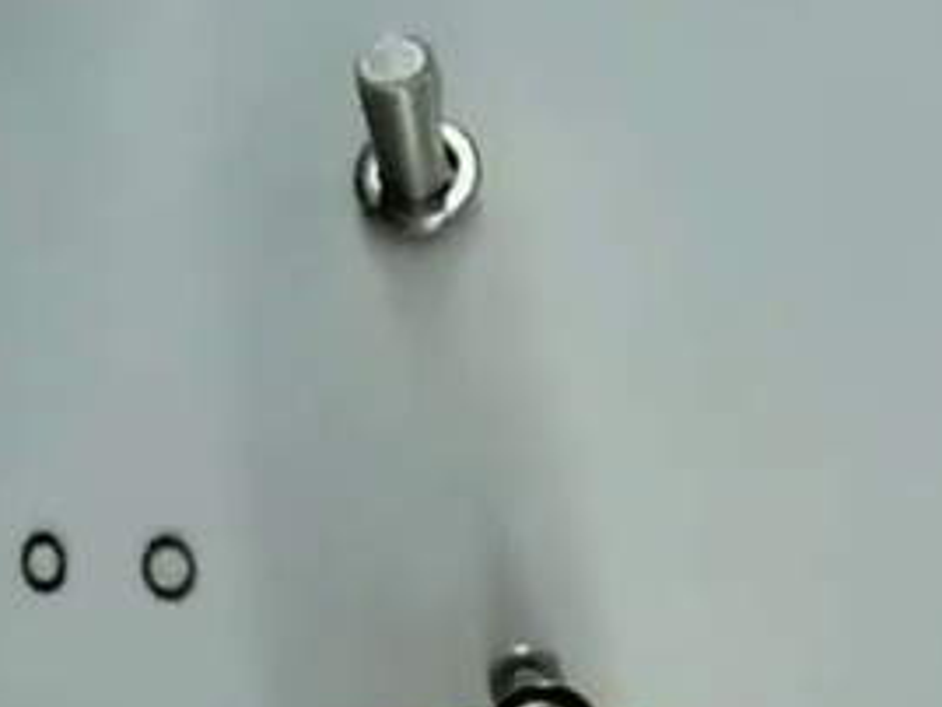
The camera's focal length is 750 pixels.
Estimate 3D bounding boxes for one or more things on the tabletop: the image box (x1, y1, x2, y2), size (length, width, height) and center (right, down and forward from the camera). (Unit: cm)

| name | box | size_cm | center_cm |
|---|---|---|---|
| silver metal bolt | [354, 35, 480, 238] | [3.4, 2.8, 6.8] | [-1.5, -5.4, 19.3] |

